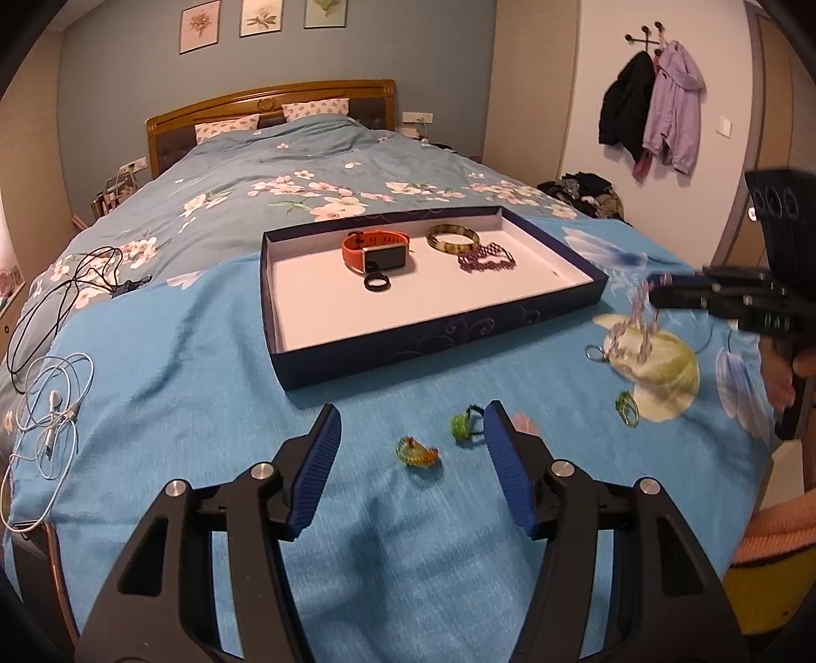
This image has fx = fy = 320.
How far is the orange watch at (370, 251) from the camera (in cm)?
29.6
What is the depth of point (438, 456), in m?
0.16
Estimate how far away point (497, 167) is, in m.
2.34
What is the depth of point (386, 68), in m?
1.71
